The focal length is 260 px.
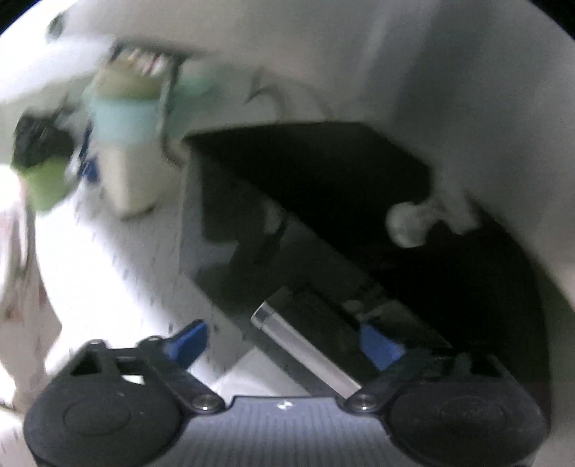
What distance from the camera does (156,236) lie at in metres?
0.93

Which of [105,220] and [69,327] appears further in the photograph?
[105,220]

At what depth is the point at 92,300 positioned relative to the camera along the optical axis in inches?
26.43

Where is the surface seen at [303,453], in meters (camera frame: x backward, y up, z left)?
(-0.044, -0.037, -0.004)

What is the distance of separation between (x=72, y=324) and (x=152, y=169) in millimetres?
556

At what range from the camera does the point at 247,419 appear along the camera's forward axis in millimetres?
53

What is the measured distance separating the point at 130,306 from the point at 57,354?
0.908 feet

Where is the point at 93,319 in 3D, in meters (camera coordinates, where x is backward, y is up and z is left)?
(-0.632, -0.157, 0.537)

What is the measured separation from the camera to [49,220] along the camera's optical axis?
2.646 feet

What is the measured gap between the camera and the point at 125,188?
79.5cm

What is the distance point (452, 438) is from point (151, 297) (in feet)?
2.74

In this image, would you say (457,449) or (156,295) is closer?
(457,449)

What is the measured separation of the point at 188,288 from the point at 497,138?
847 mm

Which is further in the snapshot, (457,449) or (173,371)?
(173,371)

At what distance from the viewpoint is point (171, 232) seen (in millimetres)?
967

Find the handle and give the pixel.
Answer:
(306, 354)

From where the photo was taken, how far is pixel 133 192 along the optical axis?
0.82 metres

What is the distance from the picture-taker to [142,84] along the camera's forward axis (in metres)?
0.52
